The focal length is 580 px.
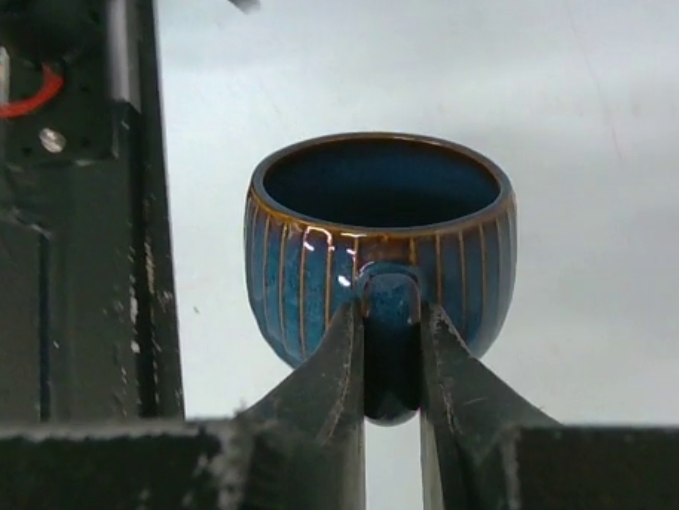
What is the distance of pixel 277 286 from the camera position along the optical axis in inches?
6.28

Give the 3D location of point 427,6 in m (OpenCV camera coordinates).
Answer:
(0.064, -0.181, 0.417)

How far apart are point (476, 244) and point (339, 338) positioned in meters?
0.051

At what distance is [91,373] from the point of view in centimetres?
38.0

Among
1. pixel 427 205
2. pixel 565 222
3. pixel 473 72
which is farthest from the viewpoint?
pixel 473 72

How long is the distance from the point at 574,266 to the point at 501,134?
10.3 cm

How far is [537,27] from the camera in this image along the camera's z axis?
405 mm

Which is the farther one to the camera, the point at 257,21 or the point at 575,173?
the point at 257,21

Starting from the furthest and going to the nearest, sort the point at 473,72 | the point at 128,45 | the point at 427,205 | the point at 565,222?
the point at 128,45 > the point at 473,72 > the point at 565,222 > the point at 427,205

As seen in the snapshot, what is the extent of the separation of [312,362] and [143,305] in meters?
0.313

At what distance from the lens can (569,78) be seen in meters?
0.393

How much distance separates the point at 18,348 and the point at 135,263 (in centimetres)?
8.8

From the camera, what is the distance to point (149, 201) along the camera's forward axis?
1.339 feet

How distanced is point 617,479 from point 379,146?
0.177 metres

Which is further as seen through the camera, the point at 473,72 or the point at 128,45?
the point at 128,45

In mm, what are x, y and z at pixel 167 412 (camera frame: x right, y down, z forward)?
(-107, 98, 375)

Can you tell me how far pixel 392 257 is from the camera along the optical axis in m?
0.143

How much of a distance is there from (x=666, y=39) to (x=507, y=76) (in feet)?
0.396

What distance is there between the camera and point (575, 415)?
344 millimetres

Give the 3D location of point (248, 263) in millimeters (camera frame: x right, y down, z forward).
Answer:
(-26, 3, 174)

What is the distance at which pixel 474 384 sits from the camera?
0.295ft

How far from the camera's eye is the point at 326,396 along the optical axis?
3.45 inches
